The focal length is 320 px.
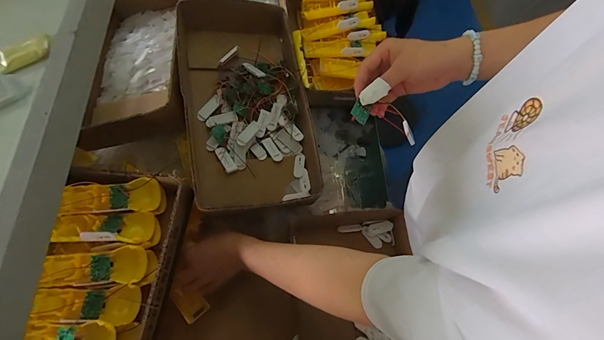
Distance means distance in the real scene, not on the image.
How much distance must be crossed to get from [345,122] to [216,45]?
1.060ft

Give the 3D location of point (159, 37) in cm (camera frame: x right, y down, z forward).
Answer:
(-32.3, -30.4, 73.3)

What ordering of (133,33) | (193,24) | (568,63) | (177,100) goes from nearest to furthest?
(568,63) < (177,100) < (193,24) < (133,33)

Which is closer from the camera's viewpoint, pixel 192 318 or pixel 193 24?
pixel 192 318

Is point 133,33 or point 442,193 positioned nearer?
point 442,193

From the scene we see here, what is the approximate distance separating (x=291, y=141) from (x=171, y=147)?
239 mm

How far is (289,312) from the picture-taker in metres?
0.627

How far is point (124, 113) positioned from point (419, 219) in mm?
586

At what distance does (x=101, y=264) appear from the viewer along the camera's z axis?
0.464m

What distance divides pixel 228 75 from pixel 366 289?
520mm

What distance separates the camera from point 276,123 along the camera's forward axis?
24.88 inches

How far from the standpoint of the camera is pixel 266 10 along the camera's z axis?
26.60 inches

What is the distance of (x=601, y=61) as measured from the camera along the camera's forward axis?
0.159m

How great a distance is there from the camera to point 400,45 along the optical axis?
15.01 inches

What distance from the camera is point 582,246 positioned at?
0.371 feet

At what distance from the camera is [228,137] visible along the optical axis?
59.8cm

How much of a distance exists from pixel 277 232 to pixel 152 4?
63.1 centimetres

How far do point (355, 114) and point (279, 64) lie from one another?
0.340 m

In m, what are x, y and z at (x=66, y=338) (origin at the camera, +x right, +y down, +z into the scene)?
(-0.301, 0.216, 0.427)

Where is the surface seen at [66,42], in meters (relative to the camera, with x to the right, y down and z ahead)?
(-0.188, -0.103, 0.263)

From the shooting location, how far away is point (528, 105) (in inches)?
8.04

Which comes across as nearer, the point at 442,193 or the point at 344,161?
the point at 442,193

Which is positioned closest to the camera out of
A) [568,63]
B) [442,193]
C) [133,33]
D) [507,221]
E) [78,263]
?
[507,221]
